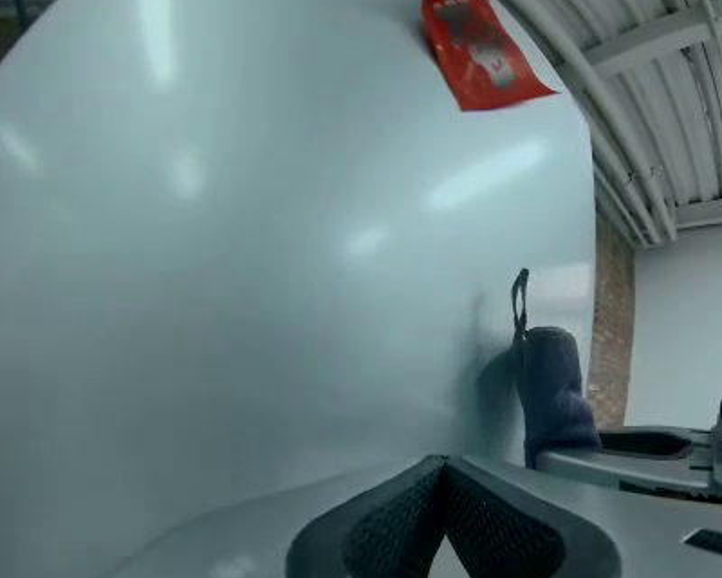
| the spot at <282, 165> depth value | 12.2 centimetres |
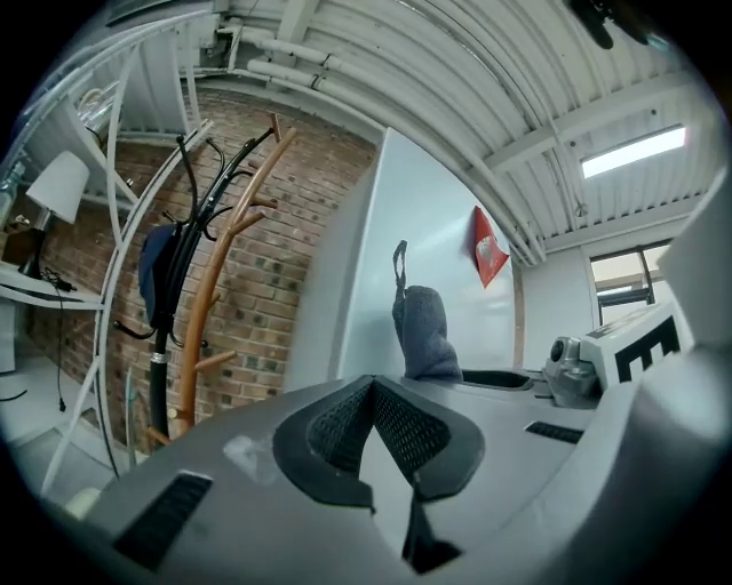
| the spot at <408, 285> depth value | 20.4 centimetres |
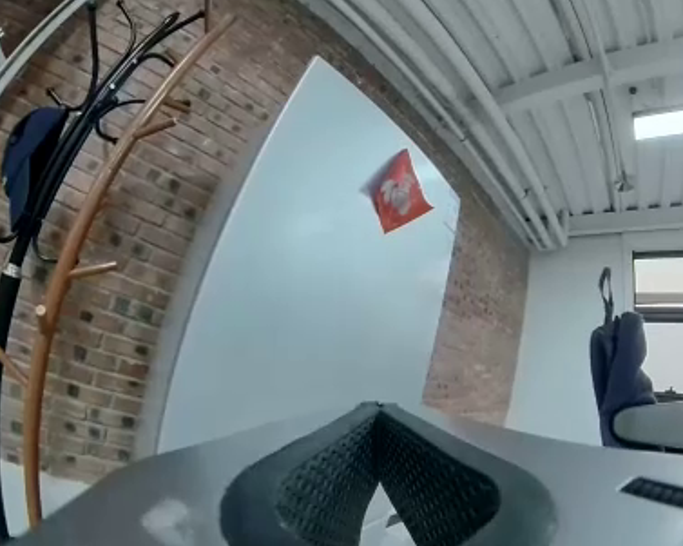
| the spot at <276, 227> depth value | 38.3 centimetres |
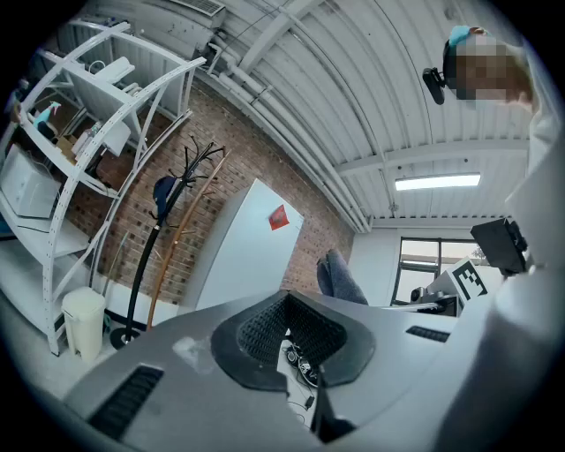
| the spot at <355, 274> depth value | 284.8 centimetres |
